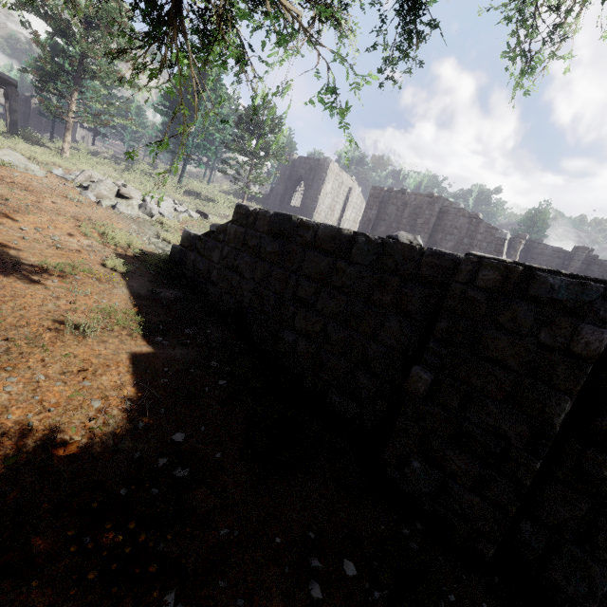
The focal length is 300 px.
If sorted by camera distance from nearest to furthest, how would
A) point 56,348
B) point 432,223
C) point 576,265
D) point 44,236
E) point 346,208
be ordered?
1. point 56,348
2. point 44,236
3. point 432,223
4. point 576,265
5. point 346,208

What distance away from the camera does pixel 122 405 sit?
3498mm

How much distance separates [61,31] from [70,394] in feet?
73.7

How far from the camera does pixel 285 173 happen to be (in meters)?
31.1

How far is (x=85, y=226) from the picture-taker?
7359 mm

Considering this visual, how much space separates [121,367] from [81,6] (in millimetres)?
22210

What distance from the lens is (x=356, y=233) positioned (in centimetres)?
452

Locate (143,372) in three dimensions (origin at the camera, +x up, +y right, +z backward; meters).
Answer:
(-0.92, -2.15, -4.08)

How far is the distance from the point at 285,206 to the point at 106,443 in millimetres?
30566

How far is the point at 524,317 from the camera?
2900 millimetres

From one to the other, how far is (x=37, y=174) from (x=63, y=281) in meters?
7.17

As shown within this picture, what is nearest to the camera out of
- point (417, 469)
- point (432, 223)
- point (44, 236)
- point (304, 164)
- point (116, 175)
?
point (417, 469)

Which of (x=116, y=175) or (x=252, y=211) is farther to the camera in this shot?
(x=116, y=175)

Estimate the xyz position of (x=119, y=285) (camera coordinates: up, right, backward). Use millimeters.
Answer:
(337, -3529, -5836)

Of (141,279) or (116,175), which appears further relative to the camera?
(116,175)

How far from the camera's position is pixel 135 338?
4.69m

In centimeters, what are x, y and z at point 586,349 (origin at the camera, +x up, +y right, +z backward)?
(-39, 241, -258)

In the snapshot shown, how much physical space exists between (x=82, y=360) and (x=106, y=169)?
1775 centimetres

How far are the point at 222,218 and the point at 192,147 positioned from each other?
14454 millimetres

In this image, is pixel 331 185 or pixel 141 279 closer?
pixel 141 279

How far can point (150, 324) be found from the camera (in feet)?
17.2

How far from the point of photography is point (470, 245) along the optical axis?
21516 millimetres

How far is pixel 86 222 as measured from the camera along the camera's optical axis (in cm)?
734
